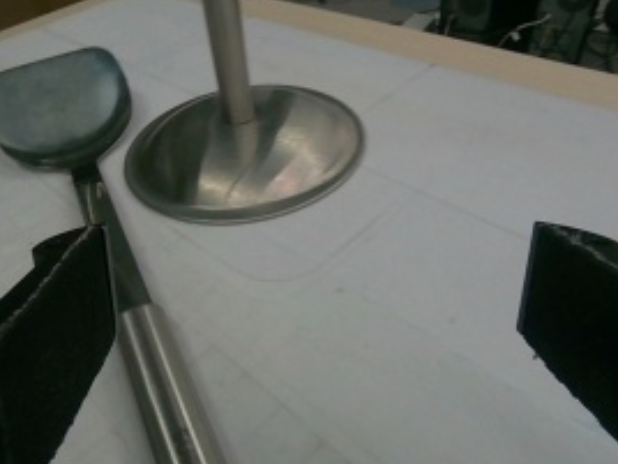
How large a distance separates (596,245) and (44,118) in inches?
12.36

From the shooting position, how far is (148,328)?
0.192m

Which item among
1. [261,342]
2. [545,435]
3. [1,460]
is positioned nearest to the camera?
[1,460]

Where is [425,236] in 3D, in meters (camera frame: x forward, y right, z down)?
(0.240, 0.054, 0.002)

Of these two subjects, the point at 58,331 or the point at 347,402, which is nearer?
the point at 58,331

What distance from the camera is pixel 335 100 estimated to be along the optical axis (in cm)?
33.1

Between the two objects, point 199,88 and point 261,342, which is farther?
point 199,88

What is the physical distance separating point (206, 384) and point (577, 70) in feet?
1.056

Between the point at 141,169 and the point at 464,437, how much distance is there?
21.9 centimetres

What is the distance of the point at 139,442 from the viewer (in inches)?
6.78

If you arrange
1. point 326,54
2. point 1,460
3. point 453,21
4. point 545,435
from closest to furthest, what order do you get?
1. point 1,460
2. point 545,435
3. point 326,54
4. point 453,21

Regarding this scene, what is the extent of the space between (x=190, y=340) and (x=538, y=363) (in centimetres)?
13.2

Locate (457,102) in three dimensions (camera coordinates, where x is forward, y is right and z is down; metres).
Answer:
(0.326, 0.093, -0.082)

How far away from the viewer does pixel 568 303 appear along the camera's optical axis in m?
0.090

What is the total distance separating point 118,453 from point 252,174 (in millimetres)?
153

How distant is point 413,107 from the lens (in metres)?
0.327

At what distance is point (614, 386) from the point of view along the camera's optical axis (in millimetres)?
81

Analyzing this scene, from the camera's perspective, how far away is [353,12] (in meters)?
2.017

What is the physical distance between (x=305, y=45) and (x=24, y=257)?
0.276m

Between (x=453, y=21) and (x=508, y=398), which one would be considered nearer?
(x=508, y=398)

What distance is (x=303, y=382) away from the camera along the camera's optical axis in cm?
18.7

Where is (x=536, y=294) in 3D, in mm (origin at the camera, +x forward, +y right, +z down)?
(99, 43, 12)

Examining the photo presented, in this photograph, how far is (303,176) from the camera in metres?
0.271
